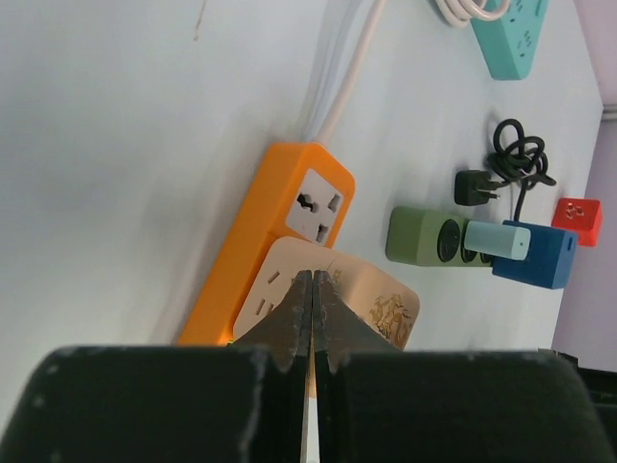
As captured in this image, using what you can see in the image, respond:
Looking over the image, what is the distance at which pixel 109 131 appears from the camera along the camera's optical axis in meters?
0.16

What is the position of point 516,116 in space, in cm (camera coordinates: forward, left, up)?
(47.7, -25.8, 14.3)

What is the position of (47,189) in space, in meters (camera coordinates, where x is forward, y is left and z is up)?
(0.150, 0.100, 0.016)

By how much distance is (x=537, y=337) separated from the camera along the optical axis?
693mm

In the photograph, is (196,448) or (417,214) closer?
(196,448)

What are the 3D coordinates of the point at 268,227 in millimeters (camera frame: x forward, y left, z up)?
(188, 19, 2)

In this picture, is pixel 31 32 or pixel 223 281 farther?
pixel 223 281

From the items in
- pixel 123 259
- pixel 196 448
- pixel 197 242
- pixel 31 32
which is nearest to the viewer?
pixel 196 448

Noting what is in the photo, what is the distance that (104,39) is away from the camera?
157 millimetres

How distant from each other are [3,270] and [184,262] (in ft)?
0.23

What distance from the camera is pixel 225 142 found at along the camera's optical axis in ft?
0.66

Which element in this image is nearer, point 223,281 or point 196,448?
point 196,448

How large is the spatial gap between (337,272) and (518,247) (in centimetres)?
24.3

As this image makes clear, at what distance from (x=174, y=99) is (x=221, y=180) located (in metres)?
0.04

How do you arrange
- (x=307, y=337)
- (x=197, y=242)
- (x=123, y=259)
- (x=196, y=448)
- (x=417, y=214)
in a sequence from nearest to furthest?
(x=196, y=448), (x=307, y=337), (x=123, y=259), (x=197, y=242), (x=417, y=214)

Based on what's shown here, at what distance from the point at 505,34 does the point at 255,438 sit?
419 millimetres

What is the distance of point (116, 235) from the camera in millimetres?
170

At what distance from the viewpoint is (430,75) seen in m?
0.33

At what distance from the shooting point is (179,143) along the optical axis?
0.605ft

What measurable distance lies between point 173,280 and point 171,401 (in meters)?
0.17

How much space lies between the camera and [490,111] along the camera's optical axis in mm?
420

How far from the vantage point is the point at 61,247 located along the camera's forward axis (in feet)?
0.51

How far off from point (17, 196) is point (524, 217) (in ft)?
1.90
